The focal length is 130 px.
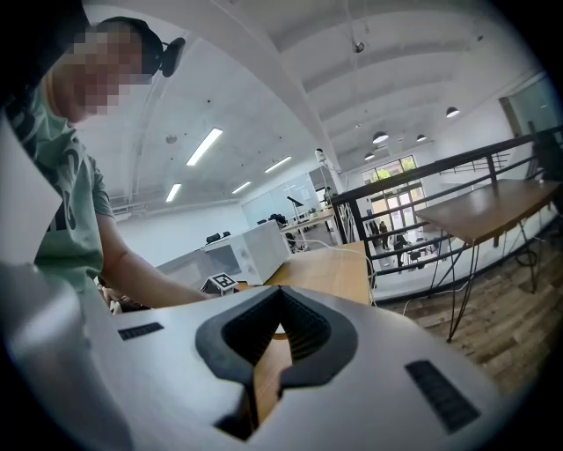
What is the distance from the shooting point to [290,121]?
11.590 ft

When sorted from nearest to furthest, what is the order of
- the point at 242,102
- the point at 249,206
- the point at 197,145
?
the point at 242,102
the point at 197,145
the point at 249,206

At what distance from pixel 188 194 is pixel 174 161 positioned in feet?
6.651

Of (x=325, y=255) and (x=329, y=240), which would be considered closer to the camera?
(x=325, y=255)

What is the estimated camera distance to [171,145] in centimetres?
246.8

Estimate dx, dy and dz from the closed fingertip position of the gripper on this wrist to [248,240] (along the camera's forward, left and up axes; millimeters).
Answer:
(441, 138, -25)

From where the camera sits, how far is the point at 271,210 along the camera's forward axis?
6165 millimetres

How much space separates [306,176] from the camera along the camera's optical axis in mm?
5441

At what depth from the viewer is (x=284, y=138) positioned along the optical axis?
14.708 ft

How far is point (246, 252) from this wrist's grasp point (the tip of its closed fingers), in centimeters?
46.0

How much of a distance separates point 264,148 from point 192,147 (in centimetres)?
261.9

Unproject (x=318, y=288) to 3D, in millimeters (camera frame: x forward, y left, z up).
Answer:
(415, -118, -224)

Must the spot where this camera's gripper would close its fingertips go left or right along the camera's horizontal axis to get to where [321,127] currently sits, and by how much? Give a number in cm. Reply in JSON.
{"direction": "right", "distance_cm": 67.5}

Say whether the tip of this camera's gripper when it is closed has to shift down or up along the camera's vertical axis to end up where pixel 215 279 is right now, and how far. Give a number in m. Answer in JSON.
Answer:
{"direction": "down", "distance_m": 0.109}

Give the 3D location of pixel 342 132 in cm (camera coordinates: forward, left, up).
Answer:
(436.6, -232.9, 350.5)

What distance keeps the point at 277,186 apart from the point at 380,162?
5.270 metres

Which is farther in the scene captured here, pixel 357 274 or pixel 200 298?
pixel 357 274

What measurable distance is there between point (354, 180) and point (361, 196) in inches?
257.63

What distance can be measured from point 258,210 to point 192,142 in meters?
4.096

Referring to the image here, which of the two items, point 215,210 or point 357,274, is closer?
point 357,274

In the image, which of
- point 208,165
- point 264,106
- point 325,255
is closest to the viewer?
point 325,255

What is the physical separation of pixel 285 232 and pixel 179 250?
15.231 ft

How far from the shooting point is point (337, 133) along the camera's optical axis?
4.407 metres

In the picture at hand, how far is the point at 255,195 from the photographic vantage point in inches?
251.14

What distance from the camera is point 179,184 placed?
10.053 ft

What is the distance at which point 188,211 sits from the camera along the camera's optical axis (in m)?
5.065

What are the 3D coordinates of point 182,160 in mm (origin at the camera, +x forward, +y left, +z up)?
(3271, 3058, 1874)
